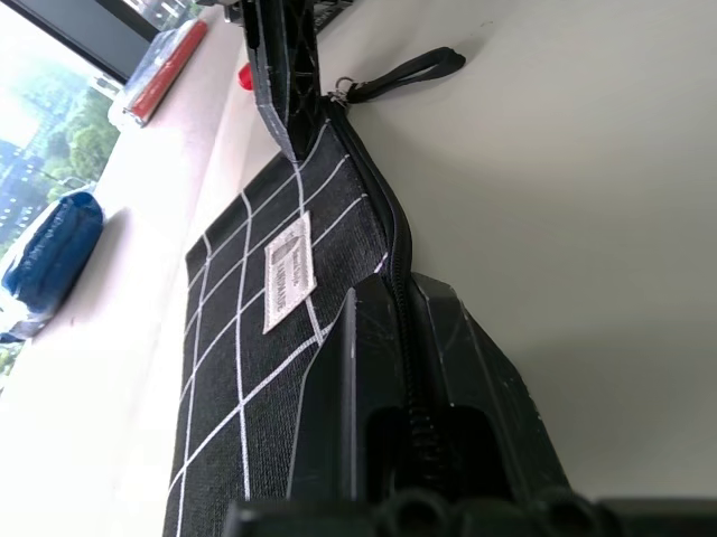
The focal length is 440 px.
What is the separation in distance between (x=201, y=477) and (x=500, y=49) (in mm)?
171

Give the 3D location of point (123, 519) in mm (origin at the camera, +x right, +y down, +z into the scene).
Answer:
(-102, 109, 193)

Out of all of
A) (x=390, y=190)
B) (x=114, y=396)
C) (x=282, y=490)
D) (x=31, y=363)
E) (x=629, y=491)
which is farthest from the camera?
(x=31, y=363)

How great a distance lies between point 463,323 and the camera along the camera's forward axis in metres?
0.077

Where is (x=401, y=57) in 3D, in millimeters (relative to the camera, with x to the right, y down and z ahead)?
(20, -93, 192)

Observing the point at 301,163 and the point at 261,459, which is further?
the point at 301,163

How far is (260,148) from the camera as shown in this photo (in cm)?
26.8

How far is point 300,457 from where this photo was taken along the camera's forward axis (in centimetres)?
6.1

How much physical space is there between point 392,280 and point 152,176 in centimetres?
40.6

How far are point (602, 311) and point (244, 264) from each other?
13.6cm

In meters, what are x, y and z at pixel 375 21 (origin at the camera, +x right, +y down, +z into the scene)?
(0.010, -0.128, 0.225)

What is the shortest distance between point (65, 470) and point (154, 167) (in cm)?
29.3

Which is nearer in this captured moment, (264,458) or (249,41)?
(264,458)

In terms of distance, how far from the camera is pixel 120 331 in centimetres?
30.6

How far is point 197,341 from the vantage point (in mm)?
185

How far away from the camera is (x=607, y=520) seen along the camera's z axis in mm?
48

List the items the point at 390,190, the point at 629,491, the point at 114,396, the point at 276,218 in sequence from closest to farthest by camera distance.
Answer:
1. the point at 629,491
2. the point at 390,190
3. the point at 276,218
4. the point at 114,396

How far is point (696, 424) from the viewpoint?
0.246 feet

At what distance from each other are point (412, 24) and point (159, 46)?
1.899 feet

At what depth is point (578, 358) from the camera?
0.091 metres

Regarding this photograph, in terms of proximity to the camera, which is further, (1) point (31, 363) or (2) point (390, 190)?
(1) point (31, 363)

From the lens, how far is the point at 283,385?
5.00 inches

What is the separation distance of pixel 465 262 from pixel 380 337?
57mm
